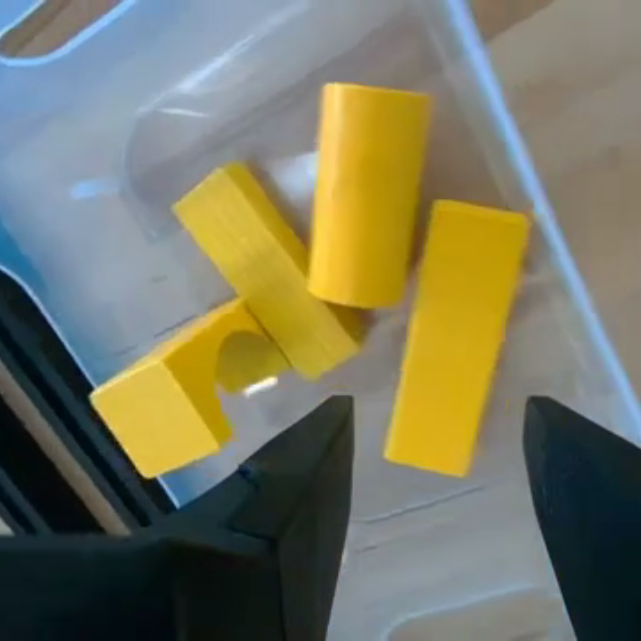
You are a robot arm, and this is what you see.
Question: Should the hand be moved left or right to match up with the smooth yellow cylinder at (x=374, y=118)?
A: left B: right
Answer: A

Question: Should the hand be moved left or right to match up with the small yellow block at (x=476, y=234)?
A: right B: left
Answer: A

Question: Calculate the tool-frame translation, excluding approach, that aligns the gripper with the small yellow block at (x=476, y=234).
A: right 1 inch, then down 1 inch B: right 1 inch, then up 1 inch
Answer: B

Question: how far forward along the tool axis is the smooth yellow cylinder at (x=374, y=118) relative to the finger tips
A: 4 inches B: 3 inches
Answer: B

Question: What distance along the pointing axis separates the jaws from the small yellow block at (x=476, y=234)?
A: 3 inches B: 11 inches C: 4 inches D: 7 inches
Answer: A

